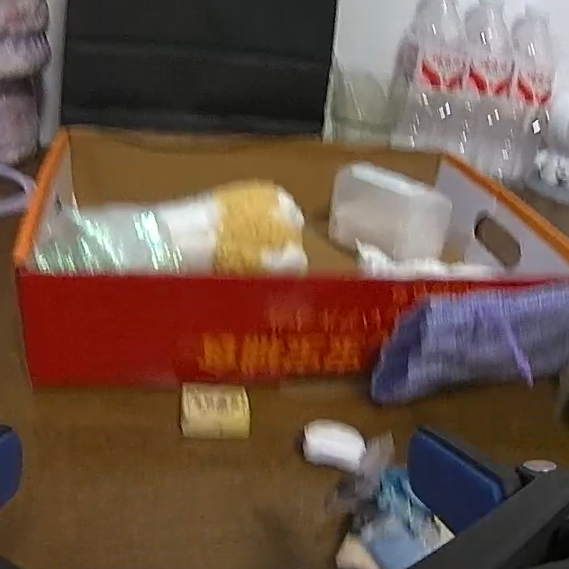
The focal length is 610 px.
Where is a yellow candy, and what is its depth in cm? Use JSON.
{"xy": [216, 410], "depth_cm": 28.0}
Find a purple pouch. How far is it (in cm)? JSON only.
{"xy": [505, 333], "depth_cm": 26.4}
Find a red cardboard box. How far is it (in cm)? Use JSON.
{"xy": [139, 329], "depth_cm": 28.2}
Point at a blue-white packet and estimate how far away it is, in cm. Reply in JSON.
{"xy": [387, 516], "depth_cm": 21.6}
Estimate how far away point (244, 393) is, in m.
0.291
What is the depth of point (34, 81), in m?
0.579
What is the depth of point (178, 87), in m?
0.546
